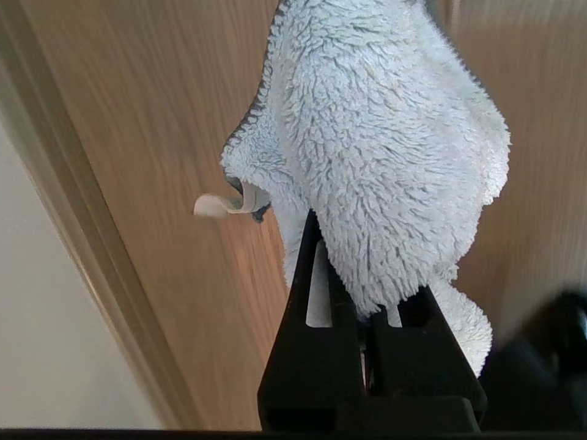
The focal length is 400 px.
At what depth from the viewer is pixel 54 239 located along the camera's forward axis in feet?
1.353

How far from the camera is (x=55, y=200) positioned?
41.1cm

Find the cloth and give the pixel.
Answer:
(376,153)

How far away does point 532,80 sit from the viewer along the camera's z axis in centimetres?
40.2

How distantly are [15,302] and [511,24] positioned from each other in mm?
522

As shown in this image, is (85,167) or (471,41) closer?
(471,41)

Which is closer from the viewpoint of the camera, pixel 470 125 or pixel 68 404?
pixel 470 125

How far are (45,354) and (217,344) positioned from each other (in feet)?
0.837

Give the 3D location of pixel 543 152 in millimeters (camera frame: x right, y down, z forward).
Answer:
(286, -77, 441)

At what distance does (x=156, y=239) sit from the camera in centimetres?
51.0

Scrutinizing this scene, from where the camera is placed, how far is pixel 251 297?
55.9cm

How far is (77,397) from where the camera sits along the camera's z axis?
1.409ft

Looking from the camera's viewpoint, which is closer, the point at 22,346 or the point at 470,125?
the point at 470,125

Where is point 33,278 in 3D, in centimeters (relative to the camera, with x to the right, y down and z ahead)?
(-24.1, 5.4, 38.1)

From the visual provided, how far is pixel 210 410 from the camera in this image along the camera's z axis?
68.8cm

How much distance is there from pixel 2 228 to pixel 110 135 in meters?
0.144

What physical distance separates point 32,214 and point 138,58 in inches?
7.12

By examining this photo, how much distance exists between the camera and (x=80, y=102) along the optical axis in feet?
1.395
